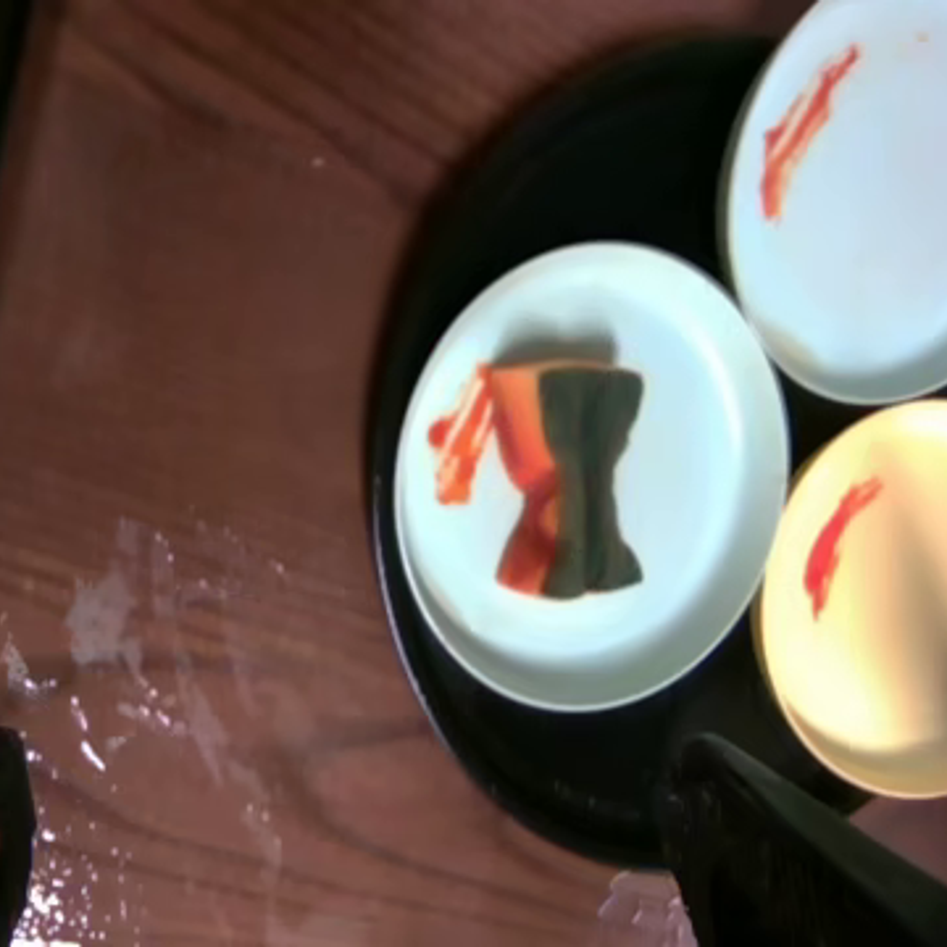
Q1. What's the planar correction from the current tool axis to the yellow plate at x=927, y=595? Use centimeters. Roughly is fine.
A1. Move the gripper 29 cm to the right and 17 cm down.

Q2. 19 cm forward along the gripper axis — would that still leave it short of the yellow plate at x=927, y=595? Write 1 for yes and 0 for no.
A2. 1

